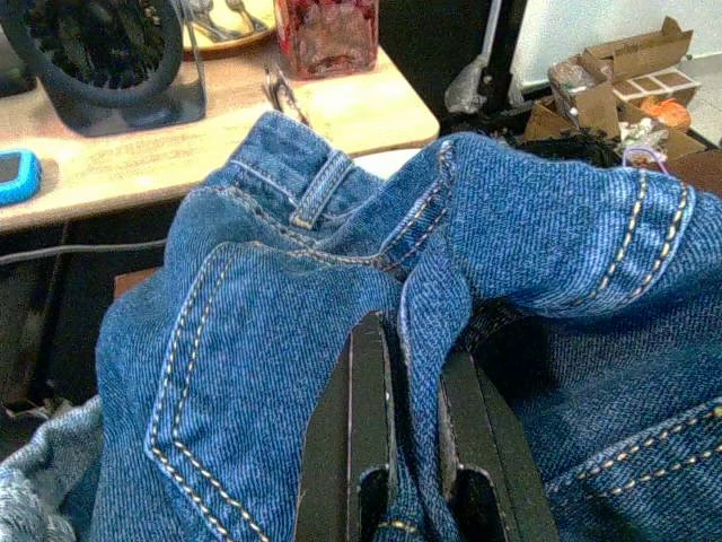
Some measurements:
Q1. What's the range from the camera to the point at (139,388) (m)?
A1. 0.117 metres

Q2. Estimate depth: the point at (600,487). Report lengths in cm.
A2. 8.6 centimetres

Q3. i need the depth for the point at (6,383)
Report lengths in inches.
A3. 36.9 inches

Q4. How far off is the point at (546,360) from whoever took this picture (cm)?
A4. 10.9 centimetres

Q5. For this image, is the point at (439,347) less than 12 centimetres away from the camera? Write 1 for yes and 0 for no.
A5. 1

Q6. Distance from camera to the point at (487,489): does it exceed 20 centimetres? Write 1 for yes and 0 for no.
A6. 0

